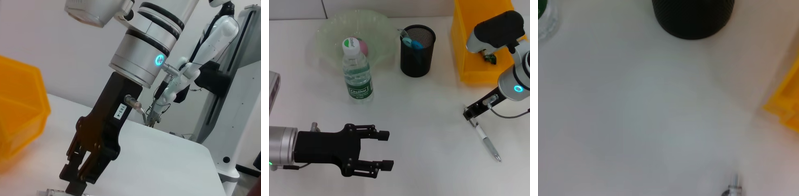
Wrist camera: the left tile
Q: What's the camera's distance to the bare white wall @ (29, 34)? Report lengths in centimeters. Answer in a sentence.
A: The image puts the bare white wall @ (29, 34) at a depth of 80.7 cm.
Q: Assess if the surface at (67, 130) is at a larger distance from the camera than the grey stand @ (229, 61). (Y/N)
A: N
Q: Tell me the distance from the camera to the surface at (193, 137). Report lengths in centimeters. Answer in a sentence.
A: The surface at (193, 137) appears at a camera distance of 214.6 cm.
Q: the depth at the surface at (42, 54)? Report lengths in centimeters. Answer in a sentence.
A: The surface at (42, 54) is at a depth of 81.3 cm.
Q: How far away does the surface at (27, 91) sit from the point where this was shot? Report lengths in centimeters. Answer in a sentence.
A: The camera is separated from the surface at (27, 91) by 48.3 cm.
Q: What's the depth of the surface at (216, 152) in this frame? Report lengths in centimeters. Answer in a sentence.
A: The estimated depth of the surface at (216, 152) from the camera is 201.8 cm.
